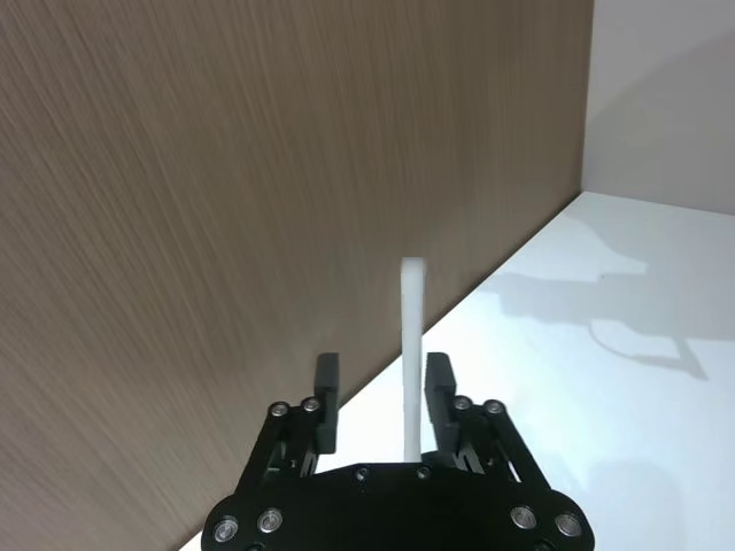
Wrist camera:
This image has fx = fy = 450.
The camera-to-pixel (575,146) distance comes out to 25 inches.
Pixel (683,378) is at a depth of 15 inches.
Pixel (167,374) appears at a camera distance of 12 inches.
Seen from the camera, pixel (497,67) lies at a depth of 18 inches.
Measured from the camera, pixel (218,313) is 12 inches away.
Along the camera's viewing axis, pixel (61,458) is 10 inches out.
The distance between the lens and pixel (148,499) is 12 inches.
